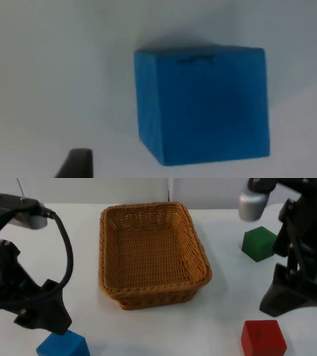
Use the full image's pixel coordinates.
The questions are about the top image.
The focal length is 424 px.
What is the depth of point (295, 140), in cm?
24.2
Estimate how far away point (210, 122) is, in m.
0.186
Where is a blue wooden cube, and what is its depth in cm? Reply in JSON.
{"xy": [201, 104], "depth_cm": 18.6}
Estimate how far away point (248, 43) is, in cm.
23.7
